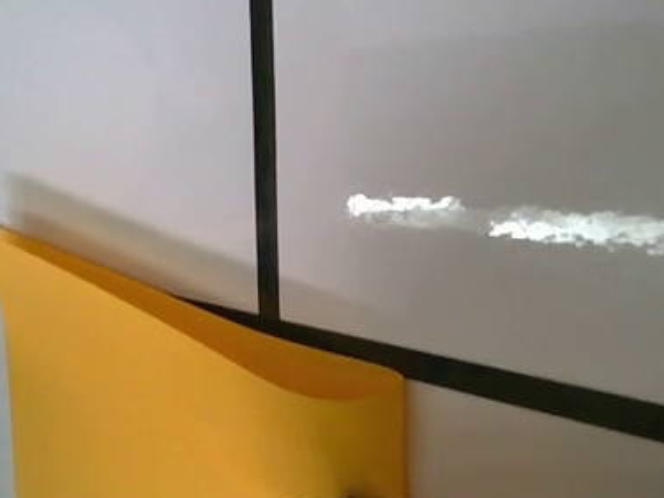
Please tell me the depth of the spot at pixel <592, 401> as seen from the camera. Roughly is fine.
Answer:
Roughly 7cm from the viewpoint.
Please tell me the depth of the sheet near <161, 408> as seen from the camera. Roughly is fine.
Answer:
Roughly 11cm from the viewpoint.
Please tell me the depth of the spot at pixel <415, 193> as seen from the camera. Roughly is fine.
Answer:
Roughly 8cm from the viewpoint.
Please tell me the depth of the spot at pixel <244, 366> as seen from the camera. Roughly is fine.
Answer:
Roughly 10cm from the viewpoint.
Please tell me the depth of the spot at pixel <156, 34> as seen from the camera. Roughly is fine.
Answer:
Roughly 10cm from the viewpoint.
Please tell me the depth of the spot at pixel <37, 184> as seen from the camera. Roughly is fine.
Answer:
Roughly 13cm from the viewpoint.
